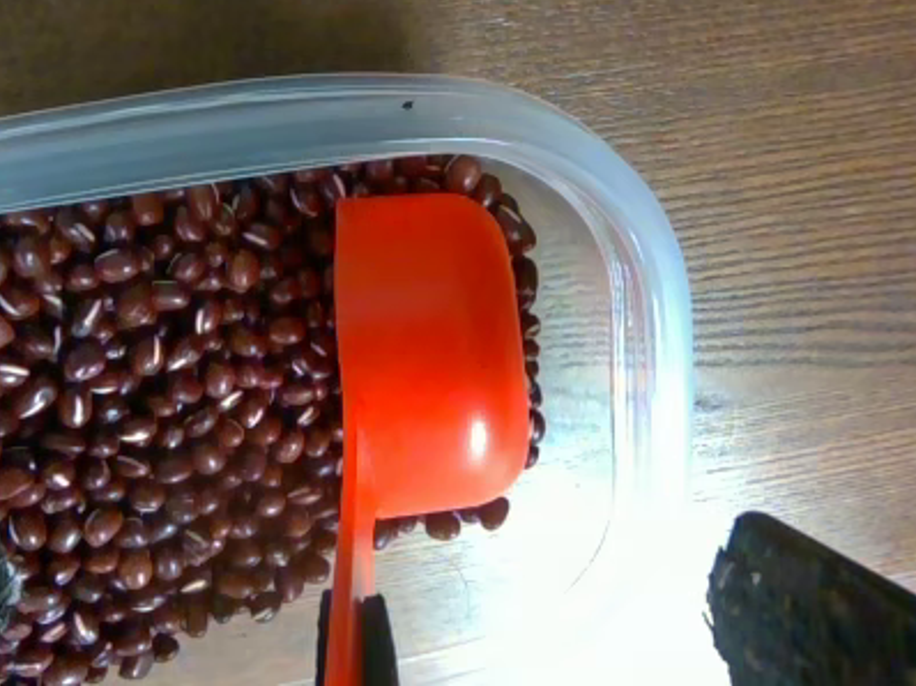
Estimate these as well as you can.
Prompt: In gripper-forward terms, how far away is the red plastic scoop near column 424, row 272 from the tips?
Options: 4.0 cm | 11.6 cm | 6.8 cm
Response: 4.0 cm

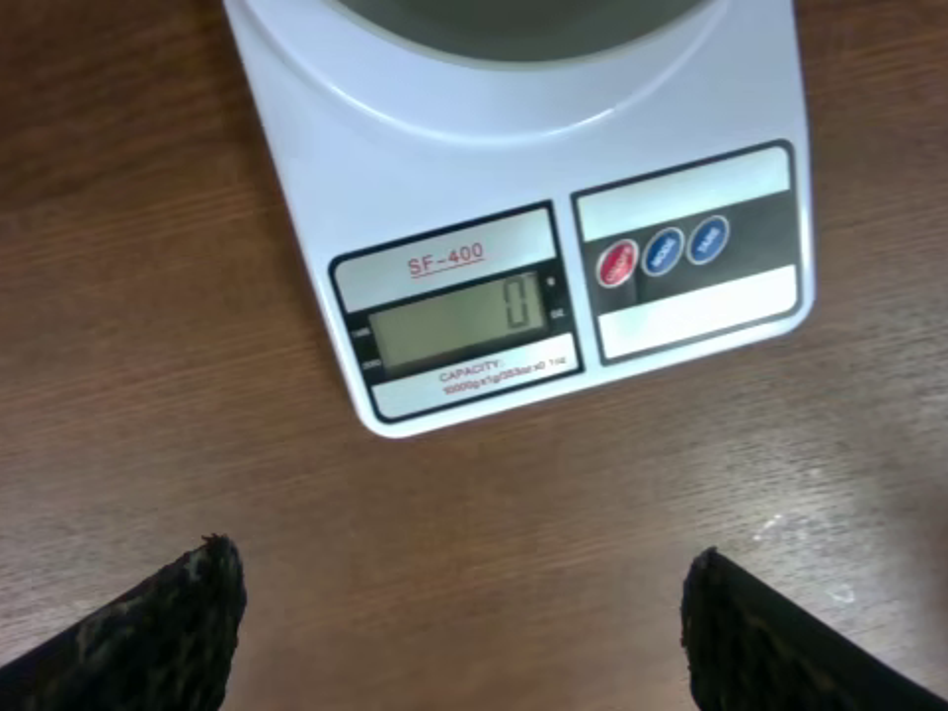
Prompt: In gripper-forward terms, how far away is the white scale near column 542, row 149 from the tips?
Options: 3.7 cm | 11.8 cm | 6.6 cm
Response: 11.8 cm

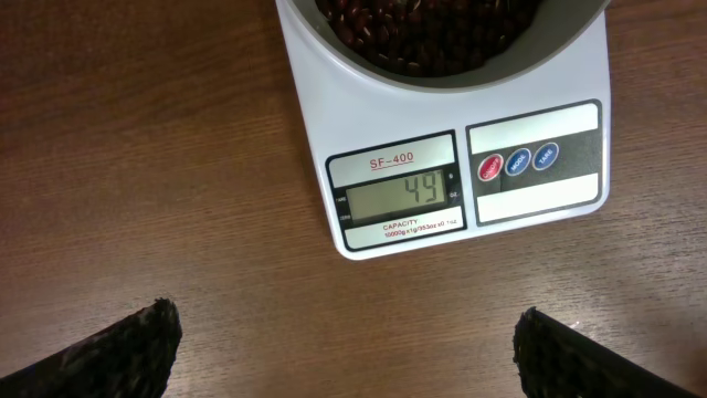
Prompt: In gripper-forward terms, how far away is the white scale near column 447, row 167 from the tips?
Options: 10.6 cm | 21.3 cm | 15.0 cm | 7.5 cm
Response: 10.6 cm

